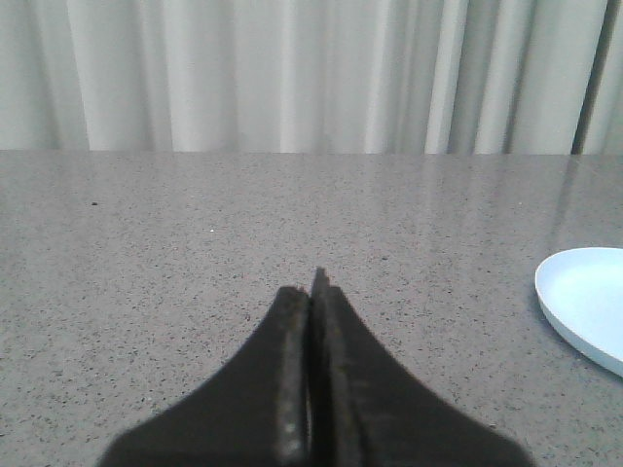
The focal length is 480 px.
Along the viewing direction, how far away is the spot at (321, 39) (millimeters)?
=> 723 mm
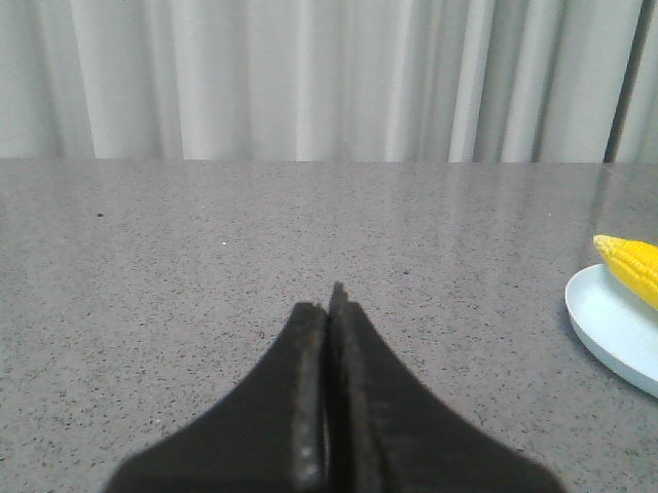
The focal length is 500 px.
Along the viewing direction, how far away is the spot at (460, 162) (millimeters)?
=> 784 mm
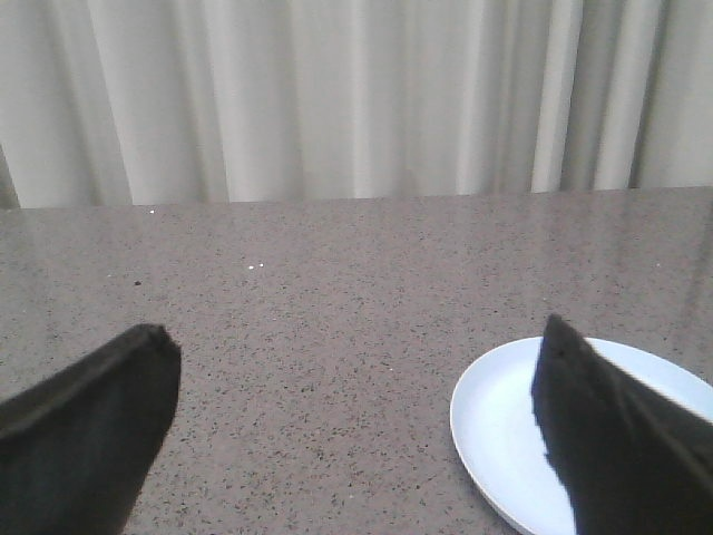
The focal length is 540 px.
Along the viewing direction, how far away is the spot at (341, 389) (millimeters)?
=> 411 mm
